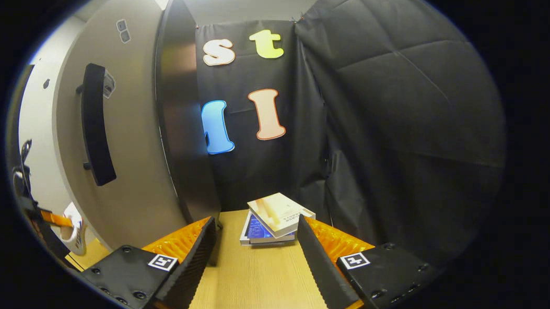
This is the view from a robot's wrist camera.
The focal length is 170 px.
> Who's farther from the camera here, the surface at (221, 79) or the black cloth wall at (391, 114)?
The surface at (221, 79) is the farther one.
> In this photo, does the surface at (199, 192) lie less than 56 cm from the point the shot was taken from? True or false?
true
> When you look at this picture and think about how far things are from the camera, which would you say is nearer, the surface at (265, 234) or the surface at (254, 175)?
Pretty sure it's the surface at (265, 234).
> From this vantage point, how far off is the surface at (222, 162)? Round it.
The camera is 83 cm from the surface at (222, 162).
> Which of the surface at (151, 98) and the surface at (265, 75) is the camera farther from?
The surface at (265, 75), I'd say.
